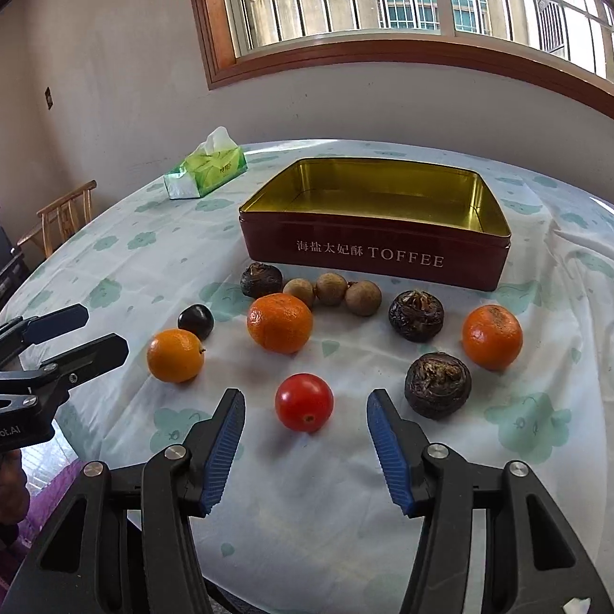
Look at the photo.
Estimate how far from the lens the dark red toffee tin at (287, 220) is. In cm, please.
approx. 23 centimetres
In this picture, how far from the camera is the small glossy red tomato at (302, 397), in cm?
approx. 14 centimetres
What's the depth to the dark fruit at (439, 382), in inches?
approx. 5 inches
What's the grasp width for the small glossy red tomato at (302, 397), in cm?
approx. 3 centimetres
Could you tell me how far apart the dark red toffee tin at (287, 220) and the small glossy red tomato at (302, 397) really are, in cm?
approx. 15 centimetres
